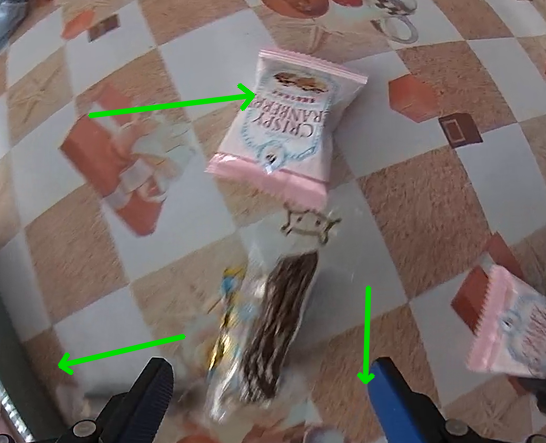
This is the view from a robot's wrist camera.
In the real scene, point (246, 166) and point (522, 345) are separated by 155 mm, point to point.
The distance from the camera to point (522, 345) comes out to 117 mm.
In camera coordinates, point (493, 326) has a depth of 123 mm.
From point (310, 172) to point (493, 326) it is 112 mm.
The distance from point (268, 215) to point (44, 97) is 164 mm.
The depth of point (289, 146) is 135 mm.
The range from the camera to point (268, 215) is 143 mm.
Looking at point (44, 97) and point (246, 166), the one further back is point (44, 97).
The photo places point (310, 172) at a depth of 134 mm.
